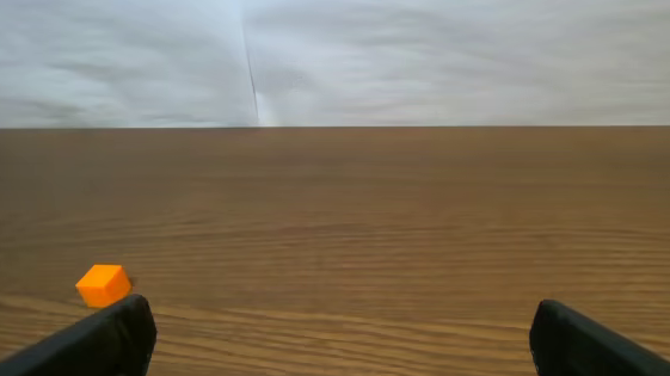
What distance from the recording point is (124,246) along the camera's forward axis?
0.412 m

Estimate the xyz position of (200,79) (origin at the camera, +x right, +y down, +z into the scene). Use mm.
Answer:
(-216, -174, 636)

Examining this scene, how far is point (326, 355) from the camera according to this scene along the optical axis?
28.4 centimetres

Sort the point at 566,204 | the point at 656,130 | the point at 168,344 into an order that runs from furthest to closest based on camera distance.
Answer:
1. the point at 656,130
2. the point at 566,204
3. the point at 168,344

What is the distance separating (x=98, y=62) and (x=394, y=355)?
649 millimetres

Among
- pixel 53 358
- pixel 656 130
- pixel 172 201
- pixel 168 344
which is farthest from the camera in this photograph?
pixel 656 130

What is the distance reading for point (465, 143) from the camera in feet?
1.849

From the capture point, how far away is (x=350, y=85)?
0.606 m

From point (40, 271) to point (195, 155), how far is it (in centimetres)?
25.5

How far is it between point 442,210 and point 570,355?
0.358 metres

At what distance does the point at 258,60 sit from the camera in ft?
1.988

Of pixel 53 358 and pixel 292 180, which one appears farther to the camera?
pixel 292 180

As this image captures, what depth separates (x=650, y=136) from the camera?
0.548 m

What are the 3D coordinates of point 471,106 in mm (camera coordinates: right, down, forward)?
(209, -124, 598)

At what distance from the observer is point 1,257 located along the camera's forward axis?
40.9 centimetres

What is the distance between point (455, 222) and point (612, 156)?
267 mm

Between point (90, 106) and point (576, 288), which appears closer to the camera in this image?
point (576, 288)

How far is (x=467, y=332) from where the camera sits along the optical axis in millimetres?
292

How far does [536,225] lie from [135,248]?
0.416 m

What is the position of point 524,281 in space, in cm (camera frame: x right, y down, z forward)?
(16.4, 8.1, 33.2)

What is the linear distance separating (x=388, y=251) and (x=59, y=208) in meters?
0.410

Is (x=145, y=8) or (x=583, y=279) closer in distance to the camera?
(x=583, y=279)

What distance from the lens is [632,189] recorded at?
1.442ft
